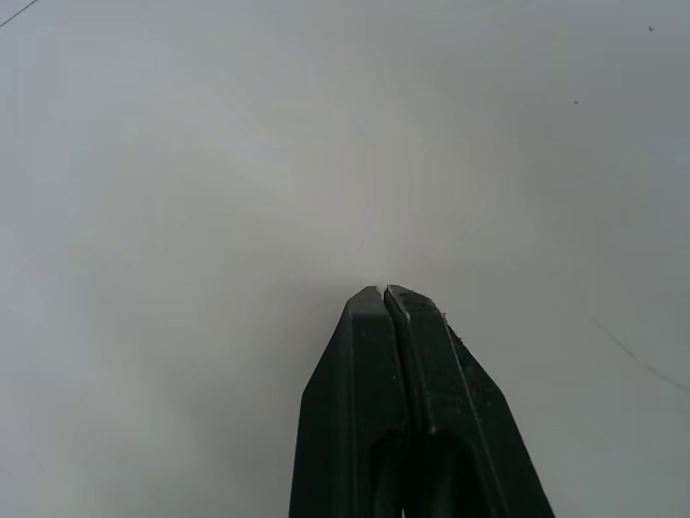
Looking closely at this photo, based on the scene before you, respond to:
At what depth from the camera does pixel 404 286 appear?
4.03 inches

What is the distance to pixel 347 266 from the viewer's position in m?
0.10

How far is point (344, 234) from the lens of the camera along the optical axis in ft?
0.35

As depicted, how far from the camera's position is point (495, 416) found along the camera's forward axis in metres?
0.06

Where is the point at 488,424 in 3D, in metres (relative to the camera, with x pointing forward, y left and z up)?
(0.059, -0.020, -0.023)

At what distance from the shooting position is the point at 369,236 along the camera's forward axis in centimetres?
10.6

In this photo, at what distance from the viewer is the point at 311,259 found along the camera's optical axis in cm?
10.4

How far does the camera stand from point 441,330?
7.1cm

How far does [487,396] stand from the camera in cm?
6.3

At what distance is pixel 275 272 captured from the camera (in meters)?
0.10

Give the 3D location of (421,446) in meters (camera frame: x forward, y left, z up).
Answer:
(0.057, -0.010, -0.025)
